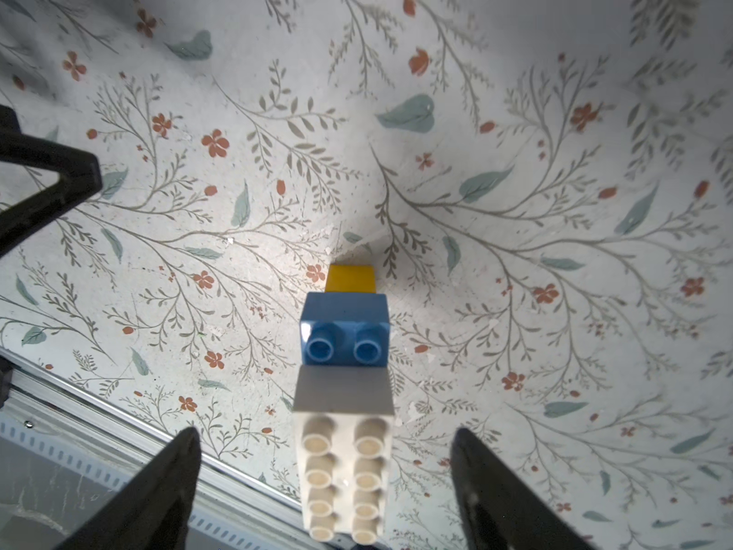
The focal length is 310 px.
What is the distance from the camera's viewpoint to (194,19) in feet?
0.525

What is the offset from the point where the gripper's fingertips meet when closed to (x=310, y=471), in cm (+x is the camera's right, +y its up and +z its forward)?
(-0.7, -1.1, 0.4)

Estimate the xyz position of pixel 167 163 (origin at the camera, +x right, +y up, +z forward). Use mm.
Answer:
(-134, 70, 191)

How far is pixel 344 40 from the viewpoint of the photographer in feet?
0.553

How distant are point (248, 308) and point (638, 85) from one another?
0.901ft

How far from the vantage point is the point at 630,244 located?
22.3 cm

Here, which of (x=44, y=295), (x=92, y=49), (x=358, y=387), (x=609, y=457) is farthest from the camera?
(x=609, y=457)

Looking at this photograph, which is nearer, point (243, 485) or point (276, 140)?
point (276, 140)

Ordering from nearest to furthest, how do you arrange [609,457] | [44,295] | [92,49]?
[92,49] < [44,295] < [609,457]

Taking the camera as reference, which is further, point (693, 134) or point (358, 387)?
point (693, 134)

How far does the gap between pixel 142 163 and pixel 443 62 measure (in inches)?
7.79

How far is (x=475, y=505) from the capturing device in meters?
0.088

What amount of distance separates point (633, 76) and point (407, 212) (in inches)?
5.26

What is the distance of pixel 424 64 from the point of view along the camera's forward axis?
17.6cm

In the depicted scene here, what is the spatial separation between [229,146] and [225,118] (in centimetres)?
1.6

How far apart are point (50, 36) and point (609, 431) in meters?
0.487

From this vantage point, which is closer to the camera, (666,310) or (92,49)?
(92,49)

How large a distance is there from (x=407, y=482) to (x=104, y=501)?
1.189 feet

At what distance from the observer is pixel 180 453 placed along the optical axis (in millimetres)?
78

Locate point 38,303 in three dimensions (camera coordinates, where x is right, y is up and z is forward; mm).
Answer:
(-283, -23, 231)

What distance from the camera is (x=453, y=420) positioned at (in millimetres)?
288

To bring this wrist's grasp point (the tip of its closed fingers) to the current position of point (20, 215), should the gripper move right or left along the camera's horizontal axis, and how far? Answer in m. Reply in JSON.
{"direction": "left", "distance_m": 0.120}

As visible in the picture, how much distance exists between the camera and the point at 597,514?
1.111ft

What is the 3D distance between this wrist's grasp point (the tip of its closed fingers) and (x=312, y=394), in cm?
1.5

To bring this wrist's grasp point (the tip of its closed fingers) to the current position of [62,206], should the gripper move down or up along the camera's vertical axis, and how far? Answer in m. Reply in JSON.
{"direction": "up", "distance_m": 0.075}

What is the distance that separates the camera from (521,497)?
0.236 feet

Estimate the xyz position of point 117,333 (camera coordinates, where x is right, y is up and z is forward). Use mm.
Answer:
(-218, -48, 245)
